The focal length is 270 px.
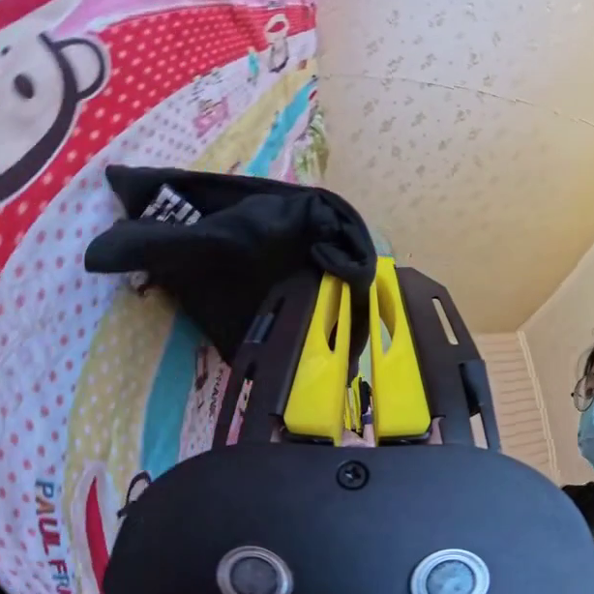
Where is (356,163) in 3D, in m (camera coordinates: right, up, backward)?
(0.258, 0.623, -1.154)

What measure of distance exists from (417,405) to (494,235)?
1.747 m

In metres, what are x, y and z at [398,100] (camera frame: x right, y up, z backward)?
(0.378, 0.807, -0.878)

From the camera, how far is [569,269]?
55.03 inches

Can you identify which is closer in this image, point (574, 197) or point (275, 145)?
point (275, 145)

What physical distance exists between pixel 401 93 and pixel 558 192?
1.087m

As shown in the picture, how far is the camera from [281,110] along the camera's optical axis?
1.993 ft

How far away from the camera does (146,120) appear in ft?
0.709

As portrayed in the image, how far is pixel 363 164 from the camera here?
3.791 feet

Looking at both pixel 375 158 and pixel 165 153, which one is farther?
pixel 375 158

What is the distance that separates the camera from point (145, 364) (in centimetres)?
27.3

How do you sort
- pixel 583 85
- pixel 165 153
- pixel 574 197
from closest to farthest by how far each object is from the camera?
pixel 165 153
pixel 583 85
pixel 574 197

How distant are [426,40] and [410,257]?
1212 mm

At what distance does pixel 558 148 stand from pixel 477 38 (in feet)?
2.374

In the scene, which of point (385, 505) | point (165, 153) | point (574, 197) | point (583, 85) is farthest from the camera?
point (574, 197)

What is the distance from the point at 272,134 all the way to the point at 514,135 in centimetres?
114.2

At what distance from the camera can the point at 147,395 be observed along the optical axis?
27.3 centimetres

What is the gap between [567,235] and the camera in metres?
1.172

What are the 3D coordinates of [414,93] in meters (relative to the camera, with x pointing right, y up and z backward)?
(0.439, 0.829, -0.838)

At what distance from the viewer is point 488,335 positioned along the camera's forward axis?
230.3cm

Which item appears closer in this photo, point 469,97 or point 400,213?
point 469,97

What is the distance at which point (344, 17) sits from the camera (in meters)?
0.657

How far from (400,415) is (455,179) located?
141.7cm
